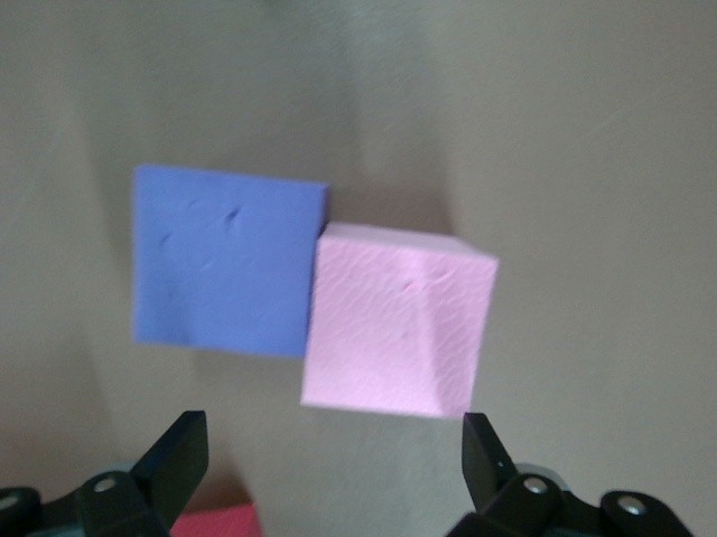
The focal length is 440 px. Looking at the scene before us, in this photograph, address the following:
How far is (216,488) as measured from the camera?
0.227 metres

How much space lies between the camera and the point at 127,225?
198 mm

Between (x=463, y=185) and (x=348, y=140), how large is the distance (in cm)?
5.6

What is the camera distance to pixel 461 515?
0.236 metres

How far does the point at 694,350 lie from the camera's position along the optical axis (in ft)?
0.729

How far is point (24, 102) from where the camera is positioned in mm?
187

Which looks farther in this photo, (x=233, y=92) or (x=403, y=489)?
(x=403, y=489)

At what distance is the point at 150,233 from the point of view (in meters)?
0.140

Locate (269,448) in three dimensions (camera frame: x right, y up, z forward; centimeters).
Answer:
(-4.8, -9.0, 22.4)

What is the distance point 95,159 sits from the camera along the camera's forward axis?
7.57 inches

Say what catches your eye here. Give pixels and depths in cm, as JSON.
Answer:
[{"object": "blue cube", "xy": [225, 260], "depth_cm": 14.3}, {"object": "pink cube", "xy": [397, 321], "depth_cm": 14.9}]

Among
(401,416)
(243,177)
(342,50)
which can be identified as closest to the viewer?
(243,177)

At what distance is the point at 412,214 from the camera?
20.3cm

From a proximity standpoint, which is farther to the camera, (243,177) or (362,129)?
(362,129)

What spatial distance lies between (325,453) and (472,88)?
0.192 m

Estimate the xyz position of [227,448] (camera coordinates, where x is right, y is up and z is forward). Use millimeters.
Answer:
(-69, -90, 223)

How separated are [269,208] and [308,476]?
15.5 centimetres

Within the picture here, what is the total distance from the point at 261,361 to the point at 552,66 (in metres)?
0.193
